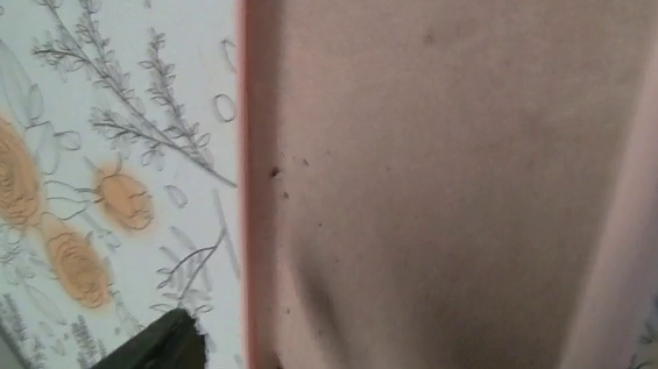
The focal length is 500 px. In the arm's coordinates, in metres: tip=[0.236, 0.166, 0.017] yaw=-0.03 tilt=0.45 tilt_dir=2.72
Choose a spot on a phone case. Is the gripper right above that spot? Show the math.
Phone case: at (490, 32)
Going straight down, the gripper lands at: (382, 299)
Gap right in the image ≈ 0.019 m
Gap up in the image ≈ 0.056 m
Image right, in the arm's axes = (cos(yaw), sin(yaw)) = (cos(-0.03), sin(-0.03)) = (1.000, -0.030)
Image up, in the arm's axes = (-sin(yaw), cos(yaw)) = (0.030, 1.000)
Move = gap right * image right + gap up * image up = 0.019 * (1.000, -0.030) + 0.056 * (0.030, 1.000) = (0.021, 0.055) m
New position = tip + move = (0.236, 0.166) + (0.021, 0.055) = (0.257, 0.221) m
Length of the move = sqrt(0.021^2 + 0.055^2) = 0.059 m
Lined up (within 0.02 m)? 0.059 >= 0.02, so no
